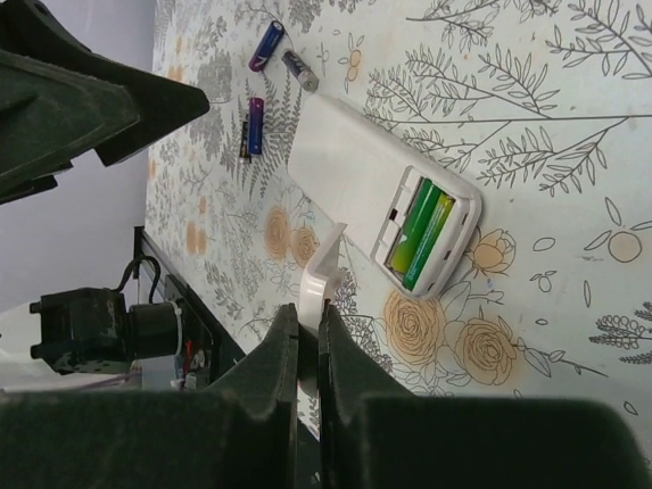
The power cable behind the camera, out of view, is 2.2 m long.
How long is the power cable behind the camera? 2.2 m
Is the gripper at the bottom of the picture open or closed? It is closed around a thin white piece.
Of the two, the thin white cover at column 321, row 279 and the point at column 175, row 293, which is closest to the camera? The thin white cover at column 321, row 279
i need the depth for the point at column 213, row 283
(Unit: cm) 44.6 centimeters
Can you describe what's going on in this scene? A dark gripper is holding a thin white piece above a table covered with a floral-patterned cloth. A white device lies there with its battery compartment open and green batteries inside, and several loose batteries are scattered nearby. Other black robotic equipment can be seen at the left side.
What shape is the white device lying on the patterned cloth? A rectangle with rounded corners
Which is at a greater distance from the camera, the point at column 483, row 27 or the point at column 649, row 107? The point at column 483, row 27
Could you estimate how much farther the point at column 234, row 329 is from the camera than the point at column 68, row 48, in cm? 15.8 centimeters
